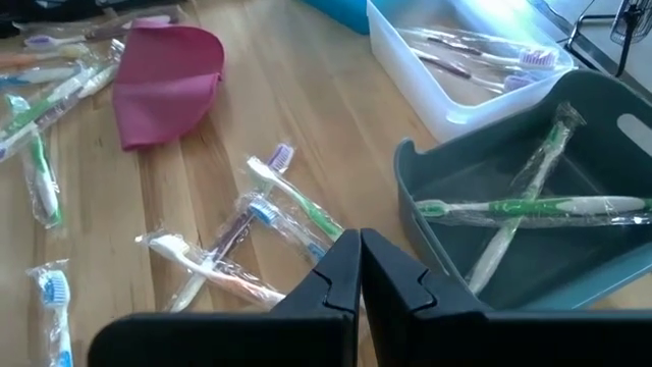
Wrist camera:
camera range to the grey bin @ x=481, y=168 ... 12.1 in.
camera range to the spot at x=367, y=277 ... 3.5 in.
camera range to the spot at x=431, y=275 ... 2.8 in.
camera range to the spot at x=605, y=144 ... 11.0 in.
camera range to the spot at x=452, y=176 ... 12.0 in.
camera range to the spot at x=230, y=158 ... 13.1 in.
